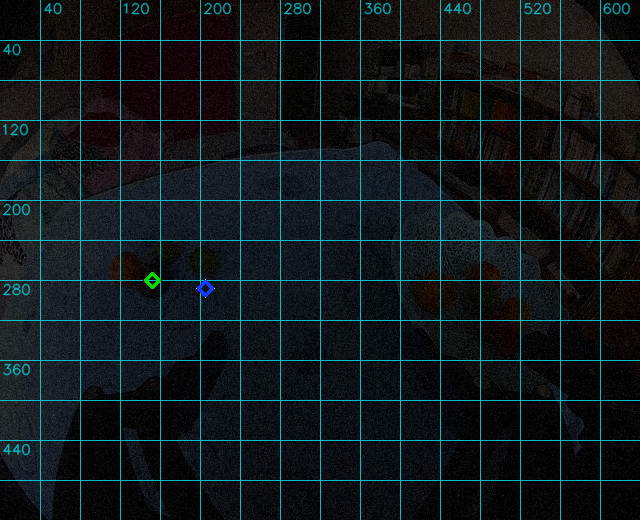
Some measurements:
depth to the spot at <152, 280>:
8 inches
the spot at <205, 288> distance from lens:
9 inches
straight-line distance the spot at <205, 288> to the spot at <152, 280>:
2 inches
